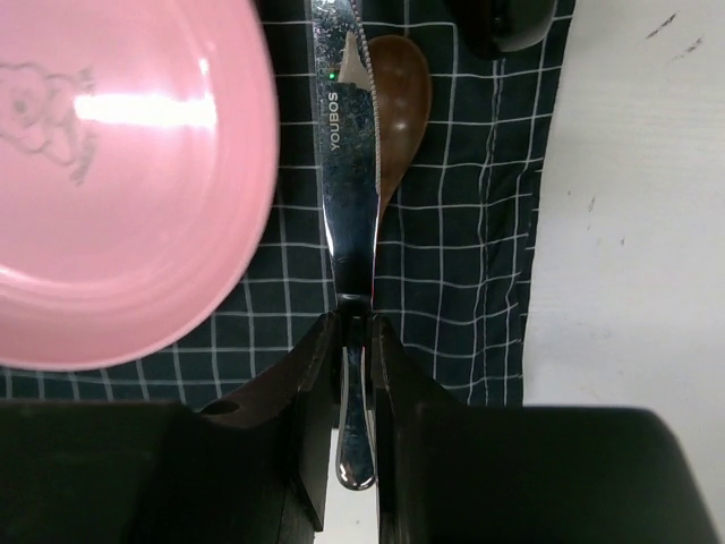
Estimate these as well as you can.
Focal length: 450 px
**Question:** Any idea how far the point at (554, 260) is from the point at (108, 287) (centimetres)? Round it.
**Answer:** 19 centimetres

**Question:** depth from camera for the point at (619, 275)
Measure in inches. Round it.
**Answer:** 8 inches

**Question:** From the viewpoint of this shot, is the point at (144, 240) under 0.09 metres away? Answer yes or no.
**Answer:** no

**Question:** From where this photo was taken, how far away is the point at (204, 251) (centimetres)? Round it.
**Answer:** 18 centimetres

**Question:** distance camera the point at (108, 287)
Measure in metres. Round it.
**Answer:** 0.19 metres

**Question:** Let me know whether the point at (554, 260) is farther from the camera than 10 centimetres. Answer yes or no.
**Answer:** yes

